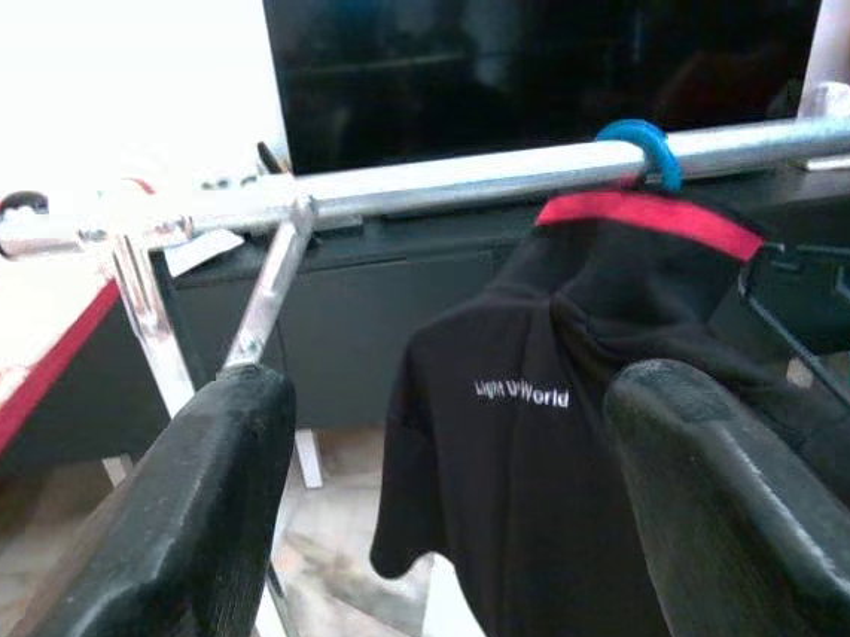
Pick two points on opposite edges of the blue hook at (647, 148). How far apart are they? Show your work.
Actual size ≈ 4.2 cm
Endpoints: (613, 123), (682, 173)
Size in the image = √((682 - 613)² + (173 - 123)²) = 85 px
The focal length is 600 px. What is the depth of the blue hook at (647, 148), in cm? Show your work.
Depth = focal length · actual size / size in the image = 600 · 4.2 / 85 = 29.6 cm
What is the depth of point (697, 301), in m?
0.321
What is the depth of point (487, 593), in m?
0.548
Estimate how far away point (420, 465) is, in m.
0.543
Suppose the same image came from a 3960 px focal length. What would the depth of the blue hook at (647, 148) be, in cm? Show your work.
Depth = focal length · actual size / size in the image = 3960 · 4.2 / 85 = 195.7 cm
